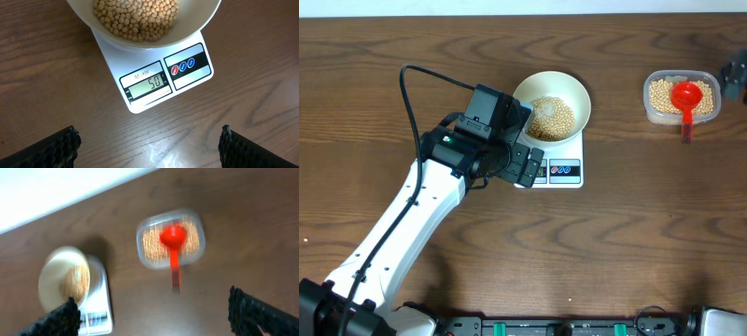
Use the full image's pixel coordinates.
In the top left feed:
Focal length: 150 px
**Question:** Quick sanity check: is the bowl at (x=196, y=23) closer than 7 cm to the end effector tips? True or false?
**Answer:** False

